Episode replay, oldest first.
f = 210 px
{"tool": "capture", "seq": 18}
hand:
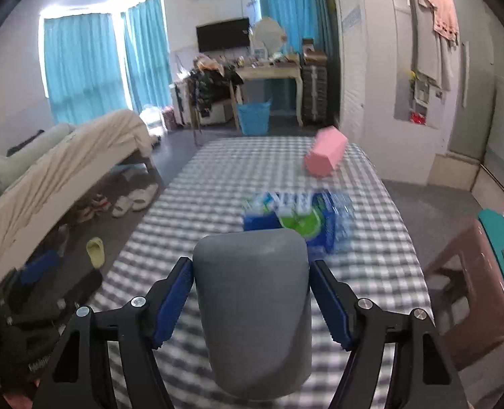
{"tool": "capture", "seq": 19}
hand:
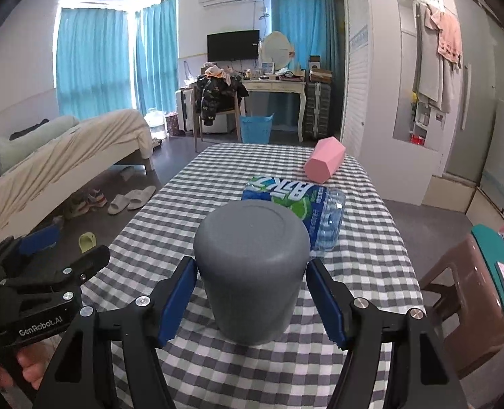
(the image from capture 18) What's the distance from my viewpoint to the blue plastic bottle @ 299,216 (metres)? 0.18m
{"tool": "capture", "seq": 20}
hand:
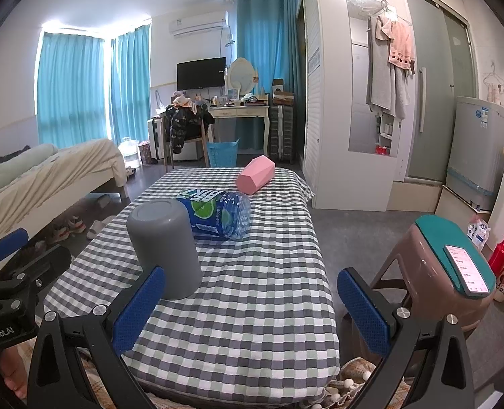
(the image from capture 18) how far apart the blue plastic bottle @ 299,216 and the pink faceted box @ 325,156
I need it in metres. 0.18m
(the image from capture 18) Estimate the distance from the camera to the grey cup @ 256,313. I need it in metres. 0.09m
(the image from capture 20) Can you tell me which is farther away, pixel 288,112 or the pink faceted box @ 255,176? pixel 288,112
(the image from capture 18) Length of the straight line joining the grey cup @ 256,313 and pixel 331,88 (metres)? 2.45m
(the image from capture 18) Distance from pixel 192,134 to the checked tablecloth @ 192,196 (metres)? 2.17m
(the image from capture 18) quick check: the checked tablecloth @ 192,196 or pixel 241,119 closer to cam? the checked tablecloth @ 192,196
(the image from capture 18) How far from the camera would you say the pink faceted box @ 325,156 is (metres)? 0.32m
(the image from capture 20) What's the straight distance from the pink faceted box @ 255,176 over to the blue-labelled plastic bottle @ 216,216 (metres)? 0.19m
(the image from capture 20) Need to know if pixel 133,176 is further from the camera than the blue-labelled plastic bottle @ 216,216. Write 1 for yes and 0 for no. 1
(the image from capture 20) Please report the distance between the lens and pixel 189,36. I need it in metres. 2.15m
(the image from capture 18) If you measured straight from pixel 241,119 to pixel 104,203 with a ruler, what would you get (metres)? 1.43m
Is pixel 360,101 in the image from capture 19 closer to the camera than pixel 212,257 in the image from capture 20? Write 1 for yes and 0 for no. 0
